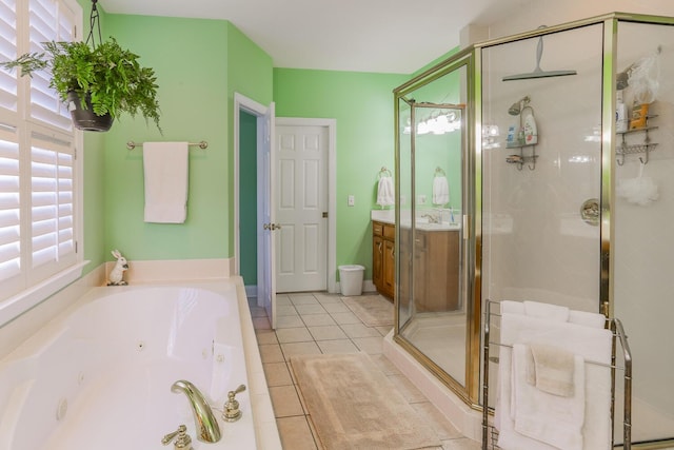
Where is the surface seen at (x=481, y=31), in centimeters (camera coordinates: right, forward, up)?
(119, 372, 159)

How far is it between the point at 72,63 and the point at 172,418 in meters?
1.64

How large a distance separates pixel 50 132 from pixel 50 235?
53cm

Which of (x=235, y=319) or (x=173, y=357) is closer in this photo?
(x=235, y=319)

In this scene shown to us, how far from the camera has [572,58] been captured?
7.81 ft

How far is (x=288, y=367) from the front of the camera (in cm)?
320

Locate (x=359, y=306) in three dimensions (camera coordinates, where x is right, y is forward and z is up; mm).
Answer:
(243, 4867, -869)

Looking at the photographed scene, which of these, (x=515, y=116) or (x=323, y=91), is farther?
(x=323, y=91)

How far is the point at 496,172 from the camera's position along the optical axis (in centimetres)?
266

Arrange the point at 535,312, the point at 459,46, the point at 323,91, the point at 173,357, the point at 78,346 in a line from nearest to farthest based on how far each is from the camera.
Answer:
the point at 535,312 < the point at 78,346 < the point at 173,357 < the point at 459,46 < the point at 323,91

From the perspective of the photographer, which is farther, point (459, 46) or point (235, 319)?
point (459, 46)

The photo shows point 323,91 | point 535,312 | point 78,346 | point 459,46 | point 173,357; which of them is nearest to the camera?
point 535,312

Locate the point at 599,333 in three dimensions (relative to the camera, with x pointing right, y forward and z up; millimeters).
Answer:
(1008, 1742, -416)

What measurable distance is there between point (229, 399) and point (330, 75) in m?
4.40

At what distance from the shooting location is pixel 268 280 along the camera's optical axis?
442cm

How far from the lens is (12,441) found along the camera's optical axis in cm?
161

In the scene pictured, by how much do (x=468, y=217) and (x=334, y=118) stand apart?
3.17 metres

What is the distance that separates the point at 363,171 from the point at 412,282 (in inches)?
90.1

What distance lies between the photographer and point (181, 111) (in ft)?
11.4

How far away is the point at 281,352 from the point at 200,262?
3.07 ft

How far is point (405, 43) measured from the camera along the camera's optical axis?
425 centimetres

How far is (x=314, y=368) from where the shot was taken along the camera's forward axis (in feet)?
10.3

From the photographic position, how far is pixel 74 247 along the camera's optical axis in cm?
273
